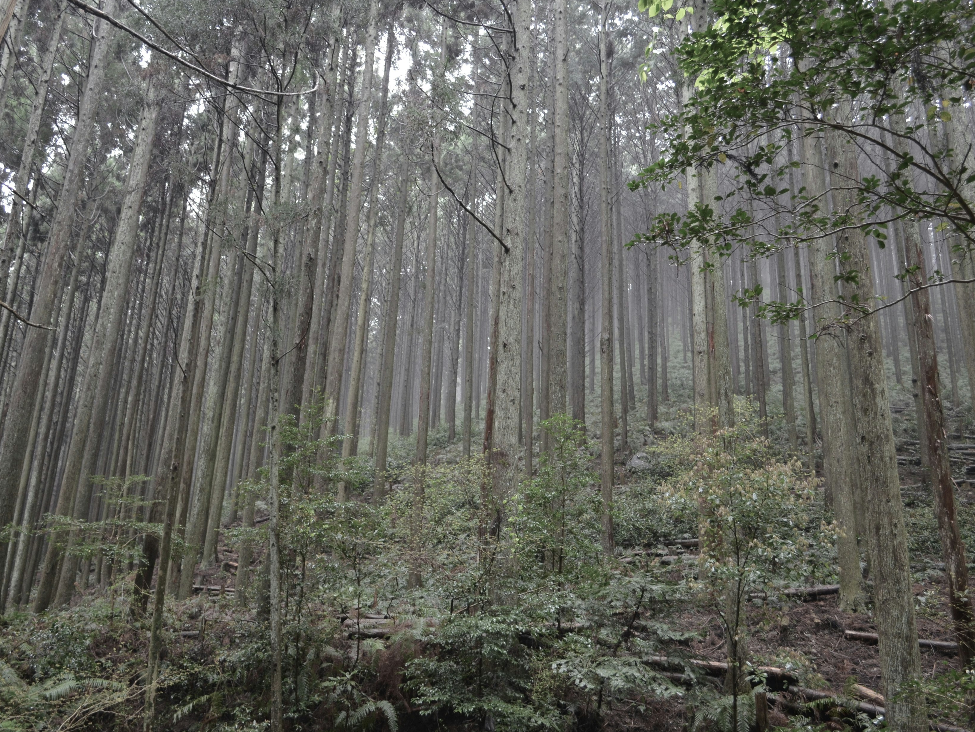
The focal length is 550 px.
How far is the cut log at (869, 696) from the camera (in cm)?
573.4
